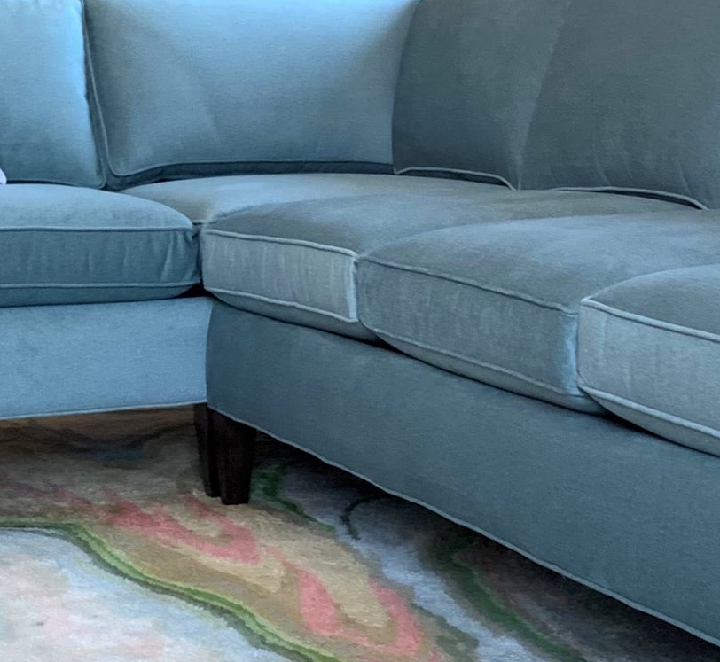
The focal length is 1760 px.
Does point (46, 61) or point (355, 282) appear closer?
point (355, 282)

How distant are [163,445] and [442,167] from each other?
0.70 m

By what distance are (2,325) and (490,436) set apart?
0.87 metres

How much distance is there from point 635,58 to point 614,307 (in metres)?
1.04

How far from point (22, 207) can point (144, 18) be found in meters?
0.80

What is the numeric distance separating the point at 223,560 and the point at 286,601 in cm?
19

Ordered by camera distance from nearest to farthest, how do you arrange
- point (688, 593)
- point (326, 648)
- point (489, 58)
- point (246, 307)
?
point (688, 593) → point (326, 648) → point (246, 307) → point (489, 58)

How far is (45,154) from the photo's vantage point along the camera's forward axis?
3.07m

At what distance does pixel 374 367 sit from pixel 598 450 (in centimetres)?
49

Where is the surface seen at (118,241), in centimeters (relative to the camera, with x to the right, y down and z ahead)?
(-35, -13, 255)

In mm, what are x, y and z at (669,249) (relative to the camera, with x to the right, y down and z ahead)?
(328, -88, 1898)

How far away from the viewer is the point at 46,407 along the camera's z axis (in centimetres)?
256

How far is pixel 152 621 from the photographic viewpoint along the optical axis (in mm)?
2061

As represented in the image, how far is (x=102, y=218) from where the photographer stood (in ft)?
8.36

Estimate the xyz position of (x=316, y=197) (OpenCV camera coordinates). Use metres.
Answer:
(-0.07, -0.21, 2.72)

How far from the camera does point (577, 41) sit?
111 inches

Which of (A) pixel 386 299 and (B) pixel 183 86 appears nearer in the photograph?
(A) pixel 386 299

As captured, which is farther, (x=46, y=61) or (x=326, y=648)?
(x=46, y=61)

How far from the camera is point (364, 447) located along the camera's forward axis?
7.34 ft

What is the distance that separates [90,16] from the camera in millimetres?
3211

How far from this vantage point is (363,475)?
7.39 feet

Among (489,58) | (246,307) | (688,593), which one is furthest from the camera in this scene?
(489,58)

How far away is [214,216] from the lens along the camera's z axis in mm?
2642
